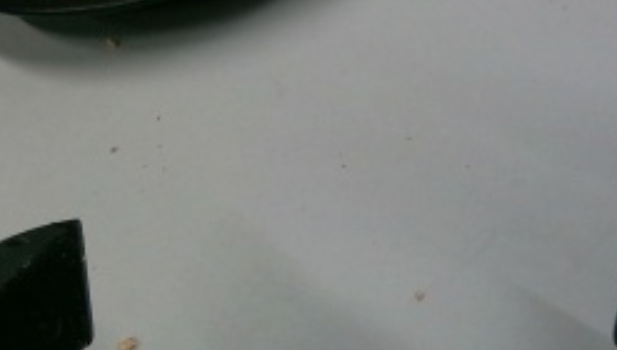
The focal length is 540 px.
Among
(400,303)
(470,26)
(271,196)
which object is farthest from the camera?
(470,26)

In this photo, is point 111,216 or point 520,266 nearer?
point 520,266

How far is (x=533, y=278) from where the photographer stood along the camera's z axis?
12.0 centimetres

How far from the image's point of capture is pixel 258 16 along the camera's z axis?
19.8cm

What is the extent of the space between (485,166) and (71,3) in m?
0.14

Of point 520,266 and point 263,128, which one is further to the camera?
point 263,128

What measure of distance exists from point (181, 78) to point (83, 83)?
38mm

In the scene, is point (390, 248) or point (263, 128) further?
point (263, 128)

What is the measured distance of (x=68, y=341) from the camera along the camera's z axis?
0.08 meters

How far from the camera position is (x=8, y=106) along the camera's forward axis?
193 mm

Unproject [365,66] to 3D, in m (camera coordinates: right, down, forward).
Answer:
(0.018, -0.034, 0.172)

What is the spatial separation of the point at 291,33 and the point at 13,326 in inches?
5.60

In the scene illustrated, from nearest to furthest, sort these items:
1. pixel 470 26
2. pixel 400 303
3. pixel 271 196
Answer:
pixel 400 303
pixel 271 196
pixel 470 26

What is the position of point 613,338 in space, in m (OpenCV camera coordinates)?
(0.060, 0.032, 0.107)

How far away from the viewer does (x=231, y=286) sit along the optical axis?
5.21 inches

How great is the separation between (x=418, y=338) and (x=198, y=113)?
0.321 ft

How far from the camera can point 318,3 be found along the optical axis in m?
0.20

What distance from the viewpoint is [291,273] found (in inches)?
5.19

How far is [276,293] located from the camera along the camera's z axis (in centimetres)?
12.9

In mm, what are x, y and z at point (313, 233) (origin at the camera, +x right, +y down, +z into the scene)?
(1, 15, 138)

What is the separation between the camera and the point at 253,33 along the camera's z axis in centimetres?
19.3

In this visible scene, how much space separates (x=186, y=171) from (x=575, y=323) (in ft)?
0.35

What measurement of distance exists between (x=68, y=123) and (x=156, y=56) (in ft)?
0.13
